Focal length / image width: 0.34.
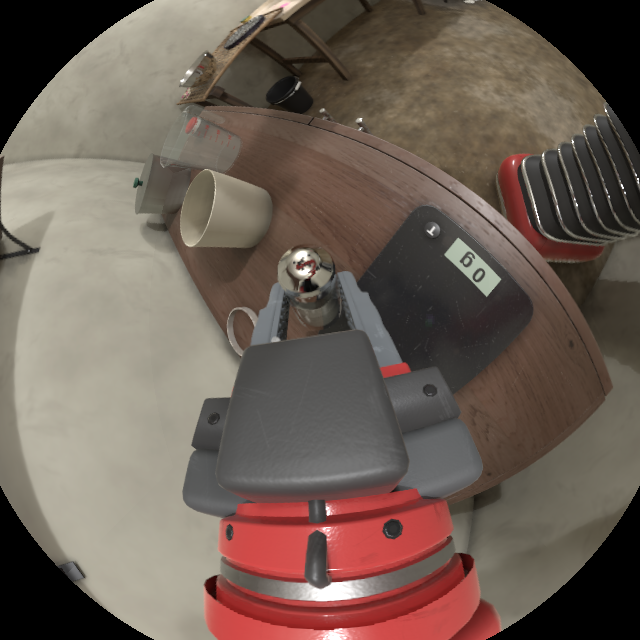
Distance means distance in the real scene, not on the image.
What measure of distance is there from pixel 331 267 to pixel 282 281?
28 millimetres

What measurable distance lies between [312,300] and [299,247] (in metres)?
0.031

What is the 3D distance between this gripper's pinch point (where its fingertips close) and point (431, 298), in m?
0.123

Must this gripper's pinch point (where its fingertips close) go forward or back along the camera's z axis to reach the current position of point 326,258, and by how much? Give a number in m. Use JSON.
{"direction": "back", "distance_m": 0.052}

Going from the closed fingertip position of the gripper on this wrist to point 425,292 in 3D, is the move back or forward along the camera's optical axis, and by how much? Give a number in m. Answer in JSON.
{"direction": "forward", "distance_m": 0.036}

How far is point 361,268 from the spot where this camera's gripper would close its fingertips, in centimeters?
11.0

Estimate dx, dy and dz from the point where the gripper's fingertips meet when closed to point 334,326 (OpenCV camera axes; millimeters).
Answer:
(23, 34, 101)

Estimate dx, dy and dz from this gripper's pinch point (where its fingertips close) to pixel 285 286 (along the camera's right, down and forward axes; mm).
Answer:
(-13, 8, -51)

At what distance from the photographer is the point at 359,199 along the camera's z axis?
0.238 metres

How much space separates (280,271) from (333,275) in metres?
0.029

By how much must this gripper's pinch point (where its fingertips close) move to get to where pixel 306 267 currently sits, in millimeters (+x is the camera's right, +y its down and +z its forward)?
(-2, -1, -57)

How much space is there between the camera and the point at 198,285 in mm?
477

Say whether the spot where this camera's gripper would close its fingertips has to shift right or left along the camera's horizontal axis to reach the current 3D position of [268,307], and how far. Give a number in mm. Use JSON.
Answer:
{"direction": "left", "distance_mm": 26}

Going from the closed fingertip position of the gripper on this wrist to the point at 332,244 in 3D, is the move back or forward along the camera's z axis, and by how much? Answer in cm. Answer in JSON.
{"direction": "forward", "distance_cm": 10.3}

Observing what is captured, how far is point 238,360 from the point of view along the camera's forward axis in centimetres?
41.4

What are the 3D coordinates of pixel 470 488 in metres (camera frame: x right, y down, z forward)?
(0.228, 0.256, 0.201)

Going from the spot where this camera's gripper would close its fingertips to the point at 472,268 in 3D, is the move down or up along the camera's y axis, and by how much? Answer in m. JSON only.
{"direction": "up", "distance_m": 0.024}

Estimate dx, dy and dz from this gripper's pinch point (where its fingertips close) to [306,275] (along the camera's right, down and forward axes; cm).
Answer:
(-0.2, 0.3, -5.7)

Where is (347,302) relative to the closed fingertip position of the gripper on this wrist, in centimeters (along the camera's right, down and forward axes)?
(2.1, 1.6, -4.3)

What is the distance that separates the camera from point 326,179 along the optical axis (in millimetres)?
256
